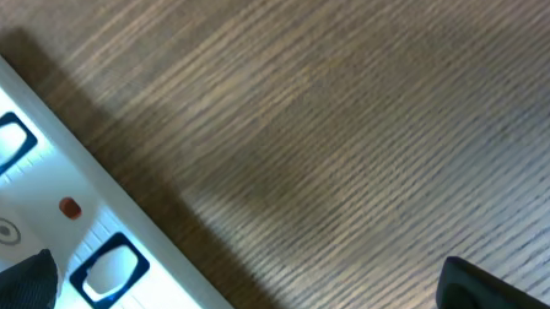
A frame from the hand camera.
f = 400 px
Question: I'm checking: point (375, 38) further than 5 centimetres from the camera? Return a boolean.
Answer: True

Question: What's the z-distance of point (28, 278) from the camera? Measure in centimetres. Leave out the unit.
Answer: 8.2

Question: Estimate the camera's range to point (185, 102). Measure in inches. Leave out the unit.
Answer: 5.4

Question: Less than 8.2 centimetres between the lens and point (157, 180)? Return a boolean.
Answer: False

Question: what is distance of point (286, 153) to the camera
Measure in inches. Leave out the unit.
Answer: 5.3

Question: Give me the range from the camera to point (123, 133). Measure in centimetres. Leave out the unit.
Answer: 14.0

